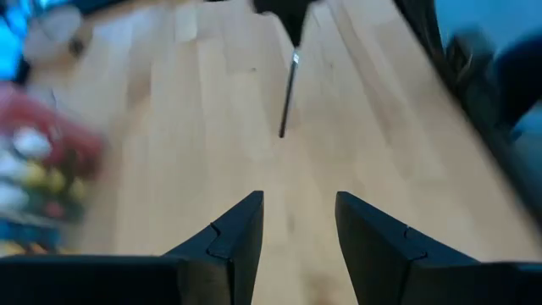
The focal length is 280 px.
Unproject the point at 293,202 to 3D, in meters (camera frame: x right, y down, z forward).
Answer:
(0.024, 0.057, 0.335)

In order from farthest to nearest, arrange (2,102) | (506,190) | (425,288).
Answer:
(2,102) → (506,190) → (425,288)

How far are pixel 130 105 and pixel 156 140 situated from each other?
99mm

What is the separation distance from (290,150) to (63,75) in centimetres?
50.7

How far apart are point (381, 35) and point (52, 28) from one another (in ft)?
2.13

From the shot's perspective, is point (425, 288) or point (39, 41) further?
point (39, 41)

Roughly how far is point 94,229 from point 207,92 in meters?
0.26

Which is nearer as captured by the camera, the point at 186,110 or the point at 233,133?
the point at 233,133

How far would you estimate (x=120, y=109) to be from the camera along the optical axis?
0.47 meters

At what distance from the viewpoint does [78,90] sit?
0.52 metres

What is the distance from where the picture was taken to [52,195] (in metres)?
0.36

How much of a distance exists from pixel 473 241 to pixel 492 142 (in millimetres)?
115

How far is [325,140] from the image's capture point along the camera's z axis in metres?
0.36

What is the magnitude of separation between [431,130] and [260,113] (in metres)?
0.23

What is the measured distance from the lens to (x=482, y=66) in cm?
29.9

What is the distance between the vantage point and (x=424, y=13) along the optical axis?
40.0 cm

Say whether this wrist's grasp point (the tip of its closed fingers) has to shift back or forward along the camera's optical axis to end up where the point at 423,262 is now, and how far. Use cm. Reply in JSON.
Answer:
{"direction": "back", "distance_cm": 5.3}

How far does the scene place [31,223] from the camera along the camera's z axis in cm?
34.7

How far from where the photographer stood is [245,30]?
1.578 feet

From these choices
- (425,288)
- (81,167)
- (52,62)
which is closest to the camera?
(425,288)

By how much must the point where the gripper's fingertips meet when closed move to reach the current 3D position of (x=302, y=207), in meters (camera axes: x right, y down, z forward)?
(0.025, 0.044, 0.220)

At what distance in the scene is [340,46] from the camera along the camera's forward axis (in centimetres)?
41.8

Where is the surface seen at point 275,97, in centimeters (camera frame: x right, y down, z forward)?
(0.3, -8.5, 40.6)

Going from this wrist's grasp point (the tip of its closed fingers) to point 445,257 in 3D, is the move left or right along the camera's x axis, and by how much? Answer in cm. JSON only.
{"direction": "right", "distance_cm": 2.7}

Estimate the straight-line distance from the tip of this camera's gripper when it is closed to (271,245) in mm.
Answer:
227

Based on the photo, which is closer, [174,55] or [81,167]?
[81,167]

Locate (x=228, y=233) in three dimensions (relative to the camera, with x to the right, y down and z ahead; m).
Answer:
(-0.011, 0.020, 0.069)
